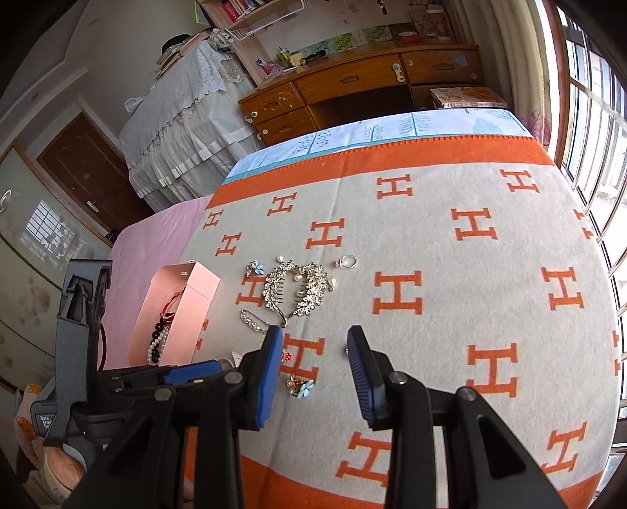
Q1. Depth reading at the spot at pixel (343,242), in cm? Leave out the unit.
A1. 27.0

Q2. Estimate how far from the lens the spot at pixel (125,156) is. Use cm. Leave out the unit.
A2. 157.7

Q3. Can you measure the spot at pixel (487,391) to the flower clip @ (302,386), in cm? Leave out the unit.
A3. 15.5

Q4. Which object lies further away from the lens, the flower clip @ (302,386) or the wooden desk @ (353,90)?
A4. wooden desk

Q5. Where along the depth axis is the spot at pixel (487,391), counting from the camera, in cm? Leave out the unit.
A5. 13.0

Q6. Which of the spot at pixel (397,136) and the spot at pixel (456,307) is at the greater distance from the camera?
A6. spot at pixel (397,136)

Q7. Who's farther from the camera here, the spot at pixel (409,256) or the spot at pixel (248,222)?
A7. spot at pixel (248,222)

